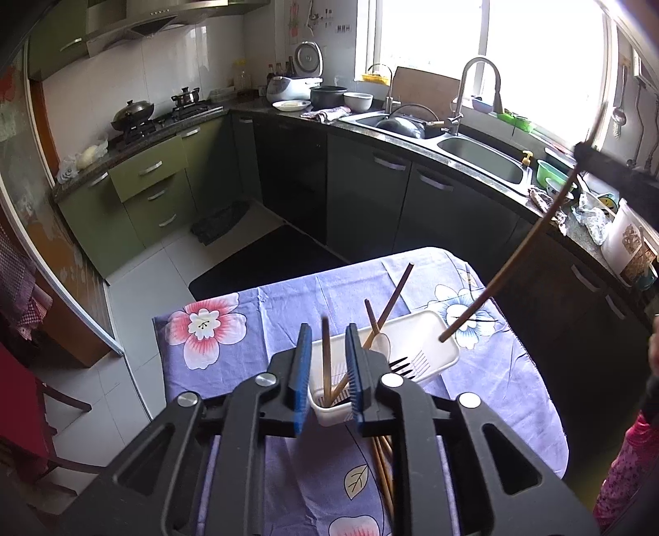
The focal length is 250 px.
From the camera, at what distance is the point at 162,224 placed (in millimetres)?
1452

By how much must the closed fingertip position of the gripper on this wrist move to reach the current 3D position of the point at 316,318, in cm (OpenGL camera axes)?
(-1.8, -4.4, -28.4)

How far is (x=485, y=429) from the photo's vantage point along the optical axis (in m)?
0.053

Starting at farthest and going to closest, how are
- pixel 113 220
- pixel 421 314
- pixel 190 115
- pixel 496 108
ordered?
pixel 190 115
pixel 113 220
pixel 496 108
pixel 421 314

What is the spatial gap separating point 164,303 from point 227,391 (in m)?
1.241

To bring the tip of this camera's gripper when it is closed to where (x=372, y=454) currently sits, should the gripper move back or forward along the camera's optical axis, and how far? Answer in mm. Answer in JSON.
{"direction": "forward", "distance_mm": 137}

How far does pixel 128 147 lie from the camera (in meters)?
0.994

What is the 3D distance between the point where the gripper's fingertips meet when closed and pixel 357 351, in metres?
0.034

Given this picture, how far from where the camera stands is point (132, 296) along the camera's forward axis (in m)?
1.271

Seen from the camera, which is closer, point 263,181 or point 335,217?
point 335,217

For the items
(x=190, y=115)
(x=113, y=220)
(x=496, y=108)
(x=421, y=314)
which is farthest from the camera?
(x=190, y=115)

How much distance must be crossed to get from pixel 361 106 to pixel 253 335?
117.4cm

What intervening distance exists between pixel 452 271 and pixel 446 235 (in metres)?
0.405

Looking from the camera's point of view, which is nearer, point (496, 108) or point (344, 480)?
point (344, 480)

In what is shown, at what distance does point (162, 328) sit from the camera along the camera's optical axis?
1.327 feet

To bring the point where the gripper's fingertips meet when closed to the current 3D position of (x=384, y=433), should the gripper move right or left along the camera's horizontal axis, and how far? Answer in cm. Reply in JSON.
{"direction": "right", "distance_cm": 1.8}

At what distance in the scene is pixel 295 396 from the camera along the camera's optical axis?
0.073 metres

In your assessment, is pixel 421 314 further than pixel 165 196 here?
No

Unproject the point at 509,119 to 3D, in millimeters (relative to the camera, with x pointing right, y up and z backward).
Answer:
(847, 702, -793)

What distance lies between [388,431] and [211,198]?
1.905 meters

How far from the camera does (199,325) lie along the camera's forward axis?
39.7cm

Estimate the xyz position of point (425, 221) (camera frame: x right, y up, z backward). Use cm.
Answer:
(35.9, 17.9, -87.1)

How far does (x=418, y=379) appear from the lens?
192mm

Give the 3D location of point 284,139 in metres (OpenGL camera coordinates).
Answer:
(-0.219, 0.669, -1.168)

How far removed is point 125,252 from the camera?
1.314 metres

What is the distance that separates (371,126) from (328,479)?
1.105 m

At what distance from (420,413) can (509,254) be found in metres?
0.833
